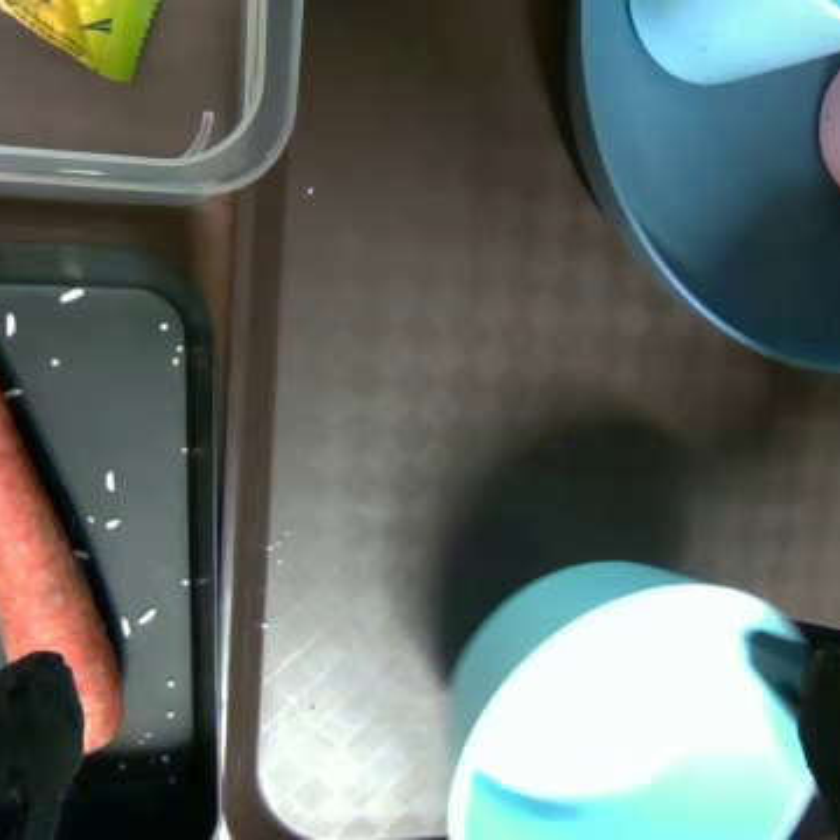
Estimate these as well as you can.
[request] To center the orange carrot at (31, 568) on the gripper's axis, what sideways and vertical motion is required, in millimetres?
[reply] left: 114, then down: 61
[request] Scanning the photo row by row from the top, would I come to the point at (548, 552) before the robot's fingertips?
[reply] yes
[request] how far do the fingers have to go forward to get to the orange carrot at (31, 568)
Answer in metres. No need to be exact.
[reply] 0.10
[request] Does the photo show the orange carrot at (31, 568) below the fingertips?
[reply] no
